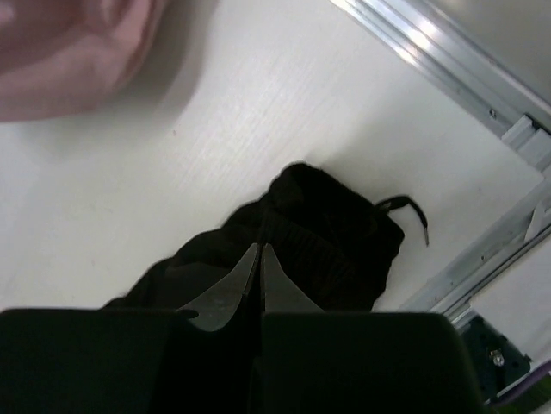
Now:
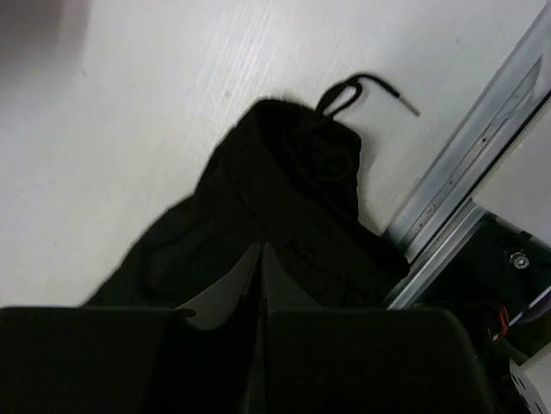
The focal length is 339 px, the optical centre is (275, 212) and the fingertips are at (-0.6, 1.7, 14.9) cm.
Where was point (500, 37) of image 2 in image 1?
[508, 194]
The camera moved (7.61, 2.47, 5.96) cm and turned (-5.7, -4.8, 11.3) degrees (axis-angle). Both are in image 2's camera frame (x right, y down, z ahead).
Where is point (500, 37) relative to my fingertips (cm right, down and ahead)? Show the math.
In image 1: (508, 194)
Lens distortion: small
With the camera's turn undone = (508, 194) rotated by (5.7, 4.8, -11.3) degrees = (545, 105)
Shift in y = 105 - 37 = 68 px
Pixels from centre = 105 - 212 = -107 px
Depth = (focal length * move down - pixels from centre * move ahead) / shift = (339 * 2.47 - (-107) * 5.96) / 68 = (837.33 - (-637.72)) / 68 = 1475.05 / 68 = 21.7 cm
Right of the camera ≈ 14.6 cm
Down from the camera ≈ -11.3 cm
Offset = (right, down, depth) - fingertips = (14.6, -11.3, 21.7) - (-0.6, 1.7, 14.9) = (15.2, -13.0, 6.8) cm
Is that point where the fingertips would close? no
